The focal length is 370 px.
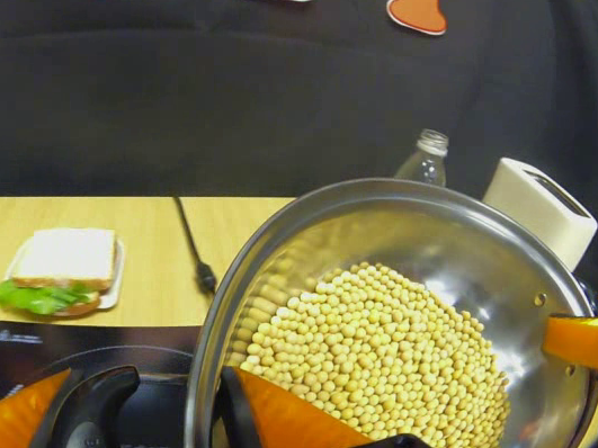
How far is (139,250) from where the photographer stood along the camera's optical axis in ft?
1.43

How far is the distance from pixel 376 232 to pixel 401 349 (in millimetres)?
83

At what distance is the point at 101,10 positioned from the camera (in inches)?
14.38

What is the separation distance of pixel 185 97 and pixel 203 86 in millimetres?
34

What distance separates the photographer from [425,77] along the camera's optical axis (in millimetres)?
553

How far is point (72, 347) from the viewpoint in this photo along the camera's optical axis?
0.727 ft

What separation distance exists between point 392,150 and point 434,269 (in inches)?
16.41

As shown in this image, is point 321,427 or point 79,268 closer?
point 321,427

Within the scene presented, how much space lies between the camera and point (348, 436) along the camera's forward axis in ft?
0.30

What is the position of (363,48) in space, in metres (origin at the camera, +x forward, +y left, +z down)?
(0.515, -0.132, -0.302)

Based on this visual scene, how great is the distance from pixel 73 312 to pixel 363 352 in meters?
0.28

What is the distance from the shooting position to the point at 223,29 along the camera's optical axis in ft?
1.46

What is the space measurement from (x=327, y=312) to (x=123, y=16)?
488 mm

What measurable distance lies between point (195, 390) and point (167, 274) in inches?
13.24

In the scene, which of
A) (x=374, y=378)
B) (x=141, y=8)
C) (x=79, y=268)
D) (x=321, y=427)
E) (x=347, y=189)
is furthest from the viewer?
(x=141, y=8)

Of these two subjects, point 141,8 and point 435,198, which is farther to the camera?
point 141,8

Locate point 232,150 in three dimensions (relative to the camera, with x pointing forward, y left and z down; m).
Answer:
(0.569, 0.104, -0.136)

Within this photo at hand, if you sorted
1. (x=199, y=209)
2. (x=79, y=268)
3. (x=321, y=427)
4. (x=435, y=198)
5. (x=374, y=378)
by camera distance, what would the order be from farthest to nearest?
(x=199, y=209)
(x=79, y=268)
(x=435, y=198)
(x=374, y=378)
(x=321, y=427)

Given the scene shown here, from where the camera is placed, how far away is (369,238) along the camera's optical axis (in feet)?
0.76

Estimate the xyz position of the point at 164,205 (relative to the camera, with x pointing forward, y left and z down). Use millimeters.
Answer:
(540, 211, -34)

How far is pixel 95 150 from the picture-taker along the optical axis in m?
0.49

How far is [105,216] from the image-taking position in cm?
47.7

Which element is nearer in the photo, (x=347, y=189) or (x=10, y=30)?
(x=347, y=189)
